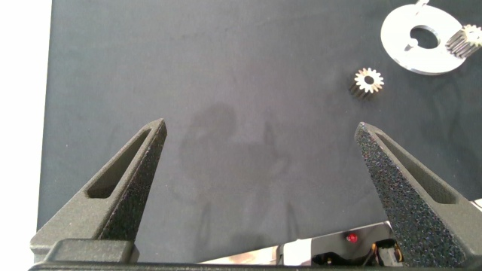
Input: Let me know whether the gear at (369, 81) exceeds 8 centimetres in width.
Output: no
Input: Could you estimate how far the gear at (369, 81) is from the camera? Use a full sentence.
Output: The gear at (369, 81) sits 36.6 centimetres from the camera.
